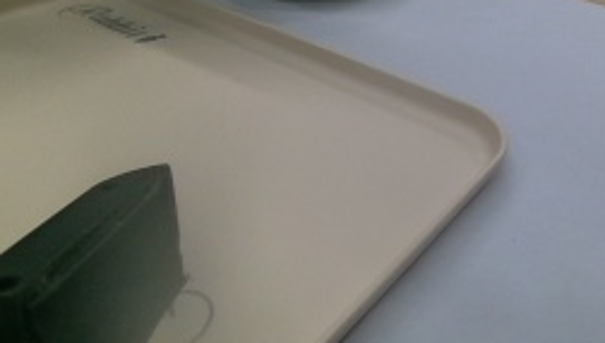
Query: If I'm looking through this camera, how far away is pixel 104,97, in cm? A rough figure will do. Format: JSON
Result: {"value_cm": 31}
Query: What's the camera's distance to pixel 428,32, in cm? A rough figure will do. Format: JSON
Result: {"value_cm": 36}
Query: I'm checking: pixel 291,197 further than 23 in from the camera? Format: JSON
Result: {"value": false}
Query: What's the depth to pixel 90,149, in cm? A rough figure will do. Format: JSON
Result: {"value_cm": 27}
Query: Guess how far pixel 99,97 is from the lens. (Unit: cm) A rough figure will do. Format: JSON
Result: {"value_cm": 31}
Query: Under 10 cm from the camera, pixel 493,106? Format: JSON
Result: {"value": false}
